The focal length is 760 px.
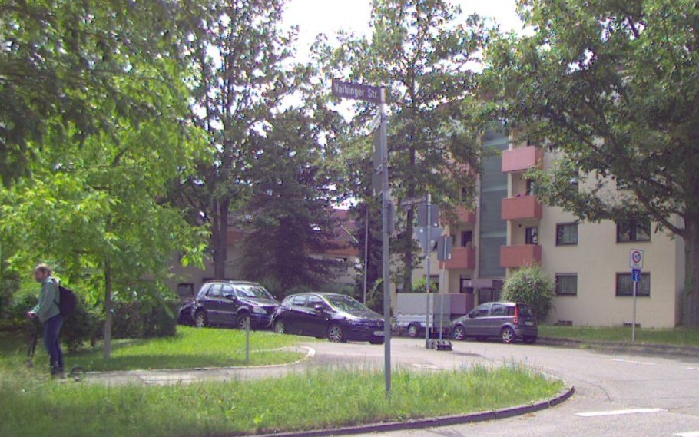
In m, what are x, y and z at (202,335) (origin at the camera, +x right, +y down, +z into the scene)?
(-3.96, 3.03, 20.34)

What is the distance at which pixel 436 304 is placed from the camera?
31212 mm

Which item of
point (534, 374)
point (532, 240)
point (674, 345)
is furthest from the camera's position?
point (532, 240)

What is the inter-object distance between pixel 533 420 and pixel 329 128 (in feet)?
105

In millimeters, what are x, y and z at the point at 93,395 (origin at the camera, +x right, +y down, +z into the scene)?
(-2907, 1941, 8563)

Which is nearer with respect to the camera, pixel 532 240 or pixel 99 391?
pixel 99 391

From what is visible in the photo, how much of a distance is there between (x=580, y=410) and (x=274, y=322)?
1426 centimetres

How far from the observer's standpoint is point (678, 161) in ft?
87.6

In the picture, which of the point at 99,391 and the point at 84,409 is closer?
the point at 84,409

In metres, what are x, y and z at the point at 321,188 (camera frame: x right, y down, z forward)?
(-1.74, -1.73, 47.54)

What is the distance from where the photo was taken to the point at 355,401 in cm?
909

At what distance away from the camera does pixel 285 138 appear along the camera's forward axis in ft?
144

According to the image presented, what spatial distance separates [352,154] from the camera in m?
32.9

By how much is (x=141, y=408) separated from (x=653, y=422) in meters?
6.15

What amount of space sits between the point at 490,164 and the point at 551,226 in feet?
21.8

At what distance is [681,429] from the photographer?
8742 mm

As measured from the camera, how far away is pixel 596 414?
9798mm

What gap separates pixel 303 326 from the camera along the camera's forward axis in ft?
73.0

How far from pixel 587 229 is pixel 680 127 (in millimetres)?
15759

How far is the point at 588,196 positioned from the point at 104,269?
23.5m

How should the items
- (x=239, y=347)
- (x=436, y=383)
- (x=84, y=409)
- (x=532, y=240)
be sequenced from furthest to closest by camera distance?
(x=532, y=240)
(x=239, y=347)
(x=436, y=383)
(x=84, y=409)

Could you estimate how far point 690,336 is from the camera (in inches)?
911
